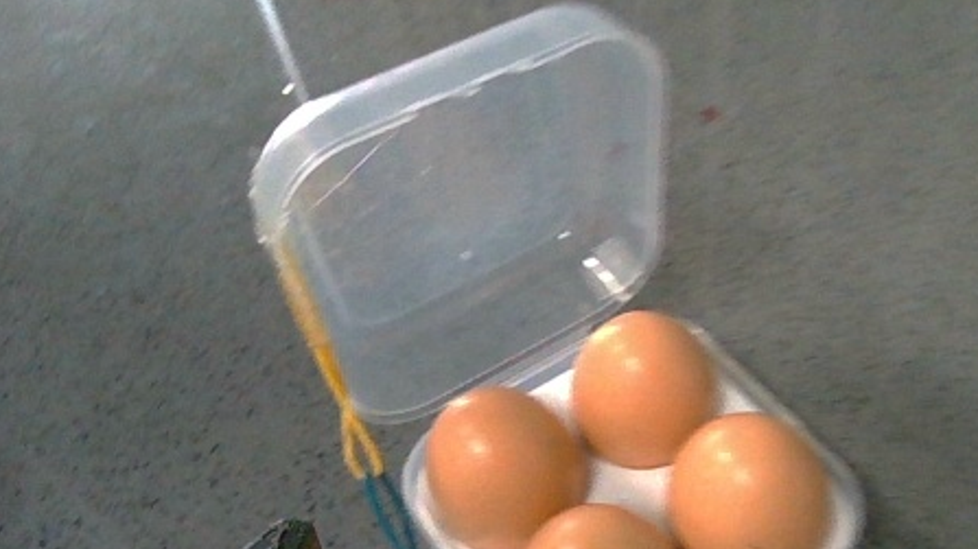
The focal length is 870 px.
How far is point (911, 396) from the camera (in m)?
0.29
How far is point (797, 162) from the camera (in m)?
0.38
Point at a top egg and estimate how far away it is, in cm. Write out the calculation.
Position in the image: (642, 381)
Edge pixels: (588, 445), (689, 333)
Size in pixels = sqrt((689 - 588)^2 + (445 - 333)^2) = 151 px
Real size: about 4.2 cm
Distance from the camera = focal length * real size / size in pixels = 870 * 4.2 / 151 = 24.2 cm
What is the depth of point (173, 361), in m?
0.33
